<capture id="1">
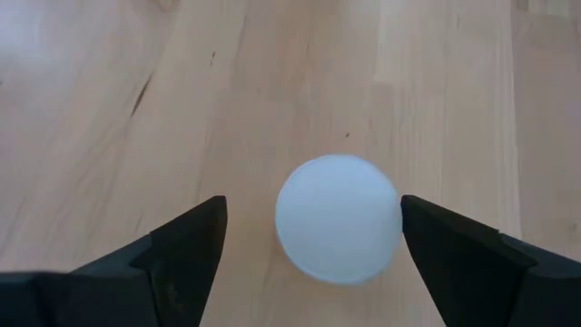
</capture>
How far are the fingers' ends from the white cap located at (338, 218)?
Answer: 0.011m.
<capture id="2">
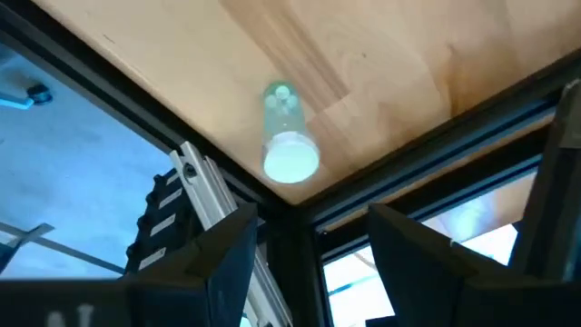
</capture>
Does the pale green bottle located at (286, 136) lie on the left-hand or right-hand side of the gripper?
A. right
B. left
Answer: B
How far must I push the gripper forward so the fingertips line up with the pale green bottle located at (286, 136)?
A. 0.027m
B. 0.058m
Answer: A
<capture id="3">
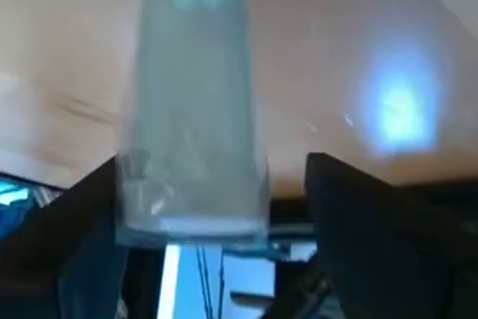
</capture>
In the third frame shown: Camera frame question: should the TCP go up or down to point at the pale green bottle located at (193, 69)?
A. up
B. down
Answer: A
